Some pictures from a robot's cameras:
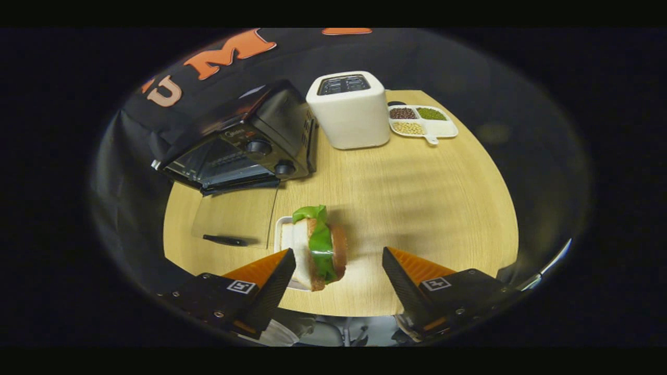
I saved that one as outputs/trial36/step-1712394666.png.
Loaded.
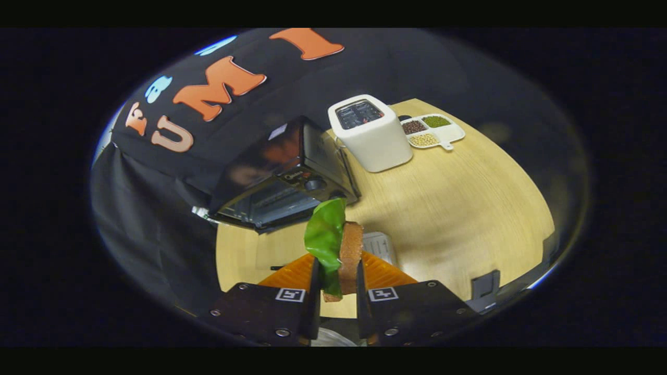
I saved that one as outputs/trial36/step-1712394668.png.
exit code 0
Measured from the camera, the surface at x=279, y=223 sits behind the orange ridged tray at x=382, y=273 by 33.2 centimetres.
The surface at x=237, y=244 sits 53.1 centimetres from the camera.
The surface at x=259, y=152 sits 32.8 centimetres from the camera.
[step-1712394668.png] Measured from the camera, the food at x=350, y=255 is 12.0 centimetres away.
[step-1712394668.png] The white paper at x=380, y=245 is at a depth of 25.2 centimetres.
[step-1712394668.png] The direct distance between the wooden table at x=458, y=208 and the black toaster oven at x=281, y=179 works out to 31.9 centimetres.
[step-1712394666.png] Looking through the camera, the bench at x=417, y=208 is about 26.1 centimetres away.
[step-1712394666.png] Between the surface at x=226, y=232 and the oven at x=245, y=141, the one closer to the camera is the oven at x=245, y=141.
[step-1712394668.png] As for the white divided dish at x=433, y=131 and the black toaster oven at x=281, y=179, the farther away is the white divided dish.
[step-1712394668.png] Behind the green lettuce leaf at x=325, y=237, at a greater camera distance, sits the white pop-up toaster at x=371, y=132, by 15.4 centimetres.
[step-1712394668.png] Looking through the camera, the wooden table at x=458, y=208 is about 26.2 centimetres away.
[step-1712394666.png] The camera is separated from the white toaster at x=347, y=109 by 23.5 centimetres.
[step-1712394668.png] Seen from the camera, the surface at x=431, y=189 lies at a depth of 30.9 centimetres.
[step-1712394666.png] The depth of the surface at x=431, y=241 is 23.4 centimetres.
